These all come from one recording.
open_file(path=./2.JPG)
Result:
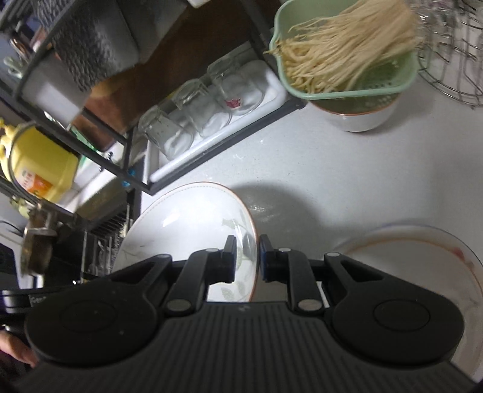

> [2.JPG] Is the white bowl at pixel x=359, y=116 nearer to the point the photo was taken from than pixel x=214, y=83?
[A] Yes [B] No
A
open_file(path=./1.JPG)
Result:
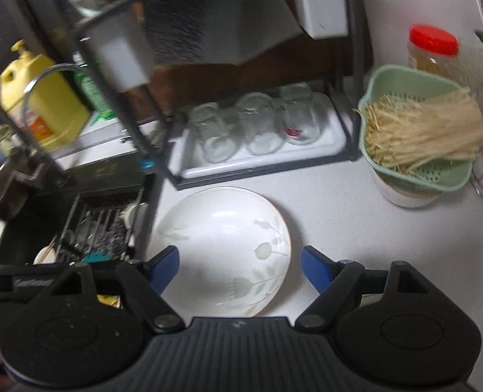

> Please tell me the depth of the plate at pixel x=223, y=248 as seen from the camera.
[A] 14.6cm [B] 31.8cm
B
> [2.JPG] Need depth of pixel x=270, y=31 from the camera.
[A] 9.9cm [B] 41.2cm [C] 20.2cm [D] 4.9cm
C
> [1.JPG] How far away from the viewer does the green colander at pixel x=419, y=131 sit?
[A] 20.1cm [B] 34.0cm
A
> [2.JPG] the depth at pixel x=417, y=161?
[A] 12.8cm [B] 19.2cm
B
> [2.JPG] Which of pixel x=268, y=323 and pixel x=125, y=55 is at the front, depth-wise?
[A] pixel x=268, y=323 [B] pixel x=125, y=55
A
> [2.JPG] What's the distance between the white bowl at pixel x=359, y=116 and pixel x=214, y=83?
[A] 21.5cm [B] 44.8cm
A
